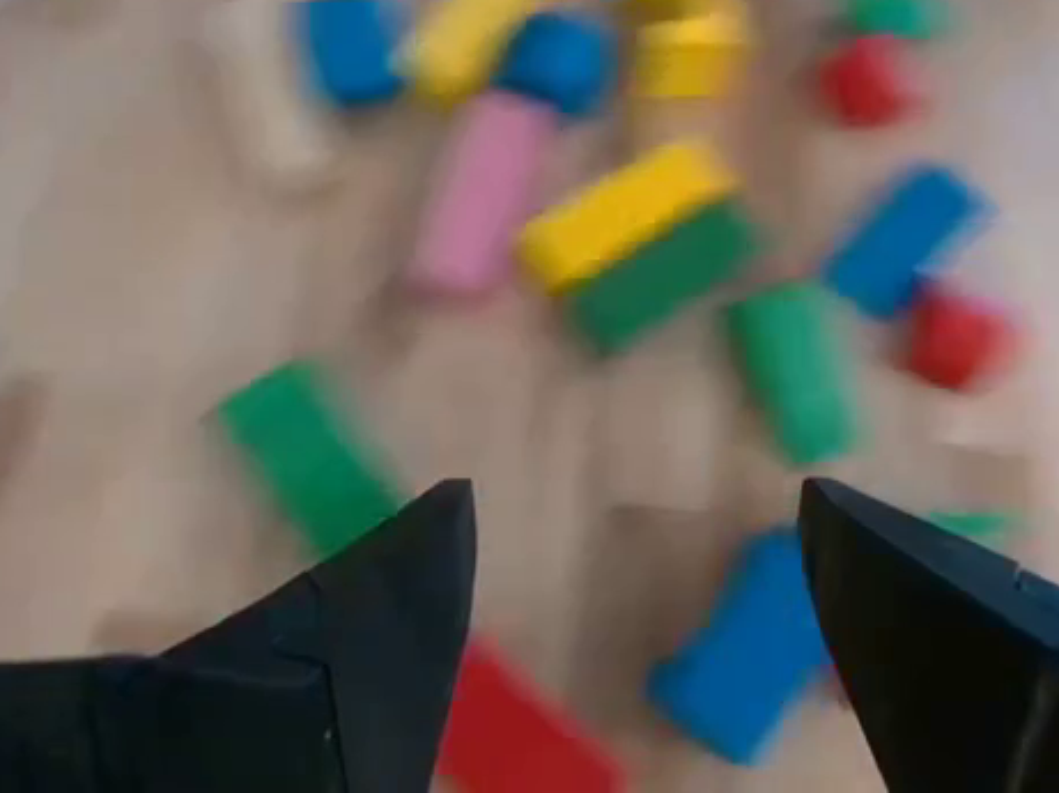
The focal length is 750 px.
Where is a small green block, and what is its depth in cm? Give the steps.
Pixel: (283, 421)
Edge pixels: (267, 486), (350, 428)
Span in pixels = sqrt((350 - 267)**2 + (486 - 428)**2) = 101 px
True span ~ 2.7 cm
Distance = focal length * true span / span in pixels = 750 * 2.7 / 101 = 20.0 cm
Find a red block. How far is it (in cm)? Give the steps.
Pixel: (867, 88)
Edge pixels: (852, 42), (879, 125)
Span in pixels = sqrt((879 - 852)**2 + (125 - 42)**2) = 87 px
True span ~ 3.4 cm
Distance = focal length * true span / span in pixels = 750 * 3.4 / 87 = 29.3 cm
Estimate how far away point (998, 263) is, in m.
0.294
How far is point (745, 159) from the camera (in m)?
0.289
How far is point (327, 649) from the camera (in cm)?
6.1
